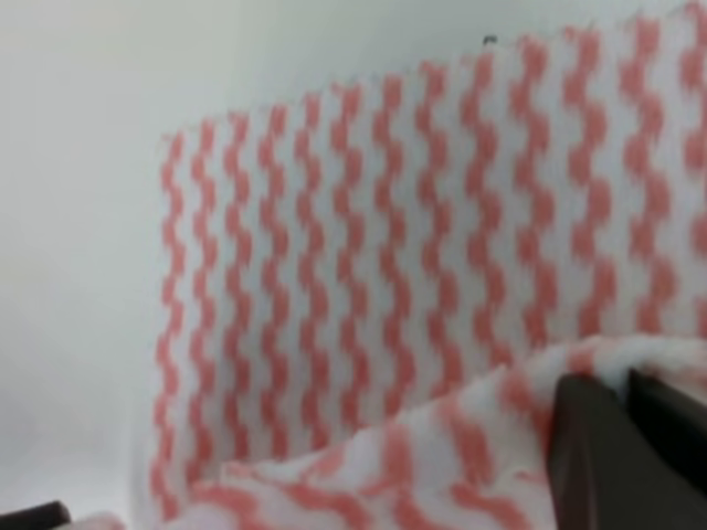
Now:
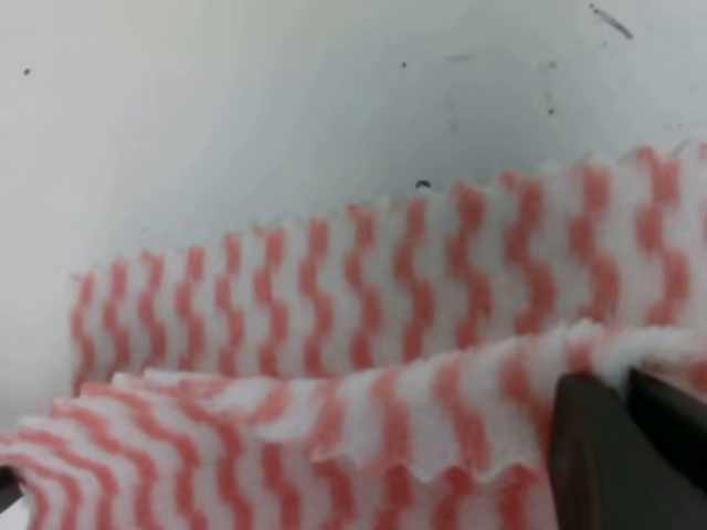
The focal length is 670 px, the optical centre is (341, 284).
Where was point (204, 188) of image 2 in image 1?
[277, 57]
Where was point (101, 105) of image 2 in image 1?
out of view
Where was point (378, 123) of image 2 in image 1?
out of view
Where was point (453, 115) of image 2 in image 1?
out of view
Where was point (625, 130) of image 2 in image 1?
out of view
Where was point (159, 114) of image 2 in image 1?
out of view
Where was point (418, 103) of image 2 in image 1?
out of view
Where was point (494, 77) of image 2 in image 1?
out of view
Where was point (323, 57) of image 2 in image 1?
out of view
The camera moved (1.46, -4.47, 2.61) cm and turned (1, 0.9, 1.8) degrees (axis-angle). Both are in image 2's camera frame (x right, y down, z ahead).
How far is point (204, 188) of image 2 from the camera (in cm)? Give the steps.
Match in image 1: (277, 57)
Lens distortion: small
Corrected for the turn = (277, 57) rotated by (-1, -0.9, -1.8) degrees = (260, 72)
Shift in y = 72 - 188 = -116 px
Pixels from centre = 72 - 284 = -212 px
Depth = (focal length * move down - pixels from centre * move ahead) / shift = (670 * (-4.47) - (-212) * 2.61) / (-116) = (-2994.9 - (-553.32)) / (-116) = -2441.58 / (-116) = 21.0 cm
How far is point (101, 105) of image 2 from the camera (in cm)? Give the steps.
Match in image 1: out of view, so can't triangulate
Estimated depth ≈ 23.9 cm
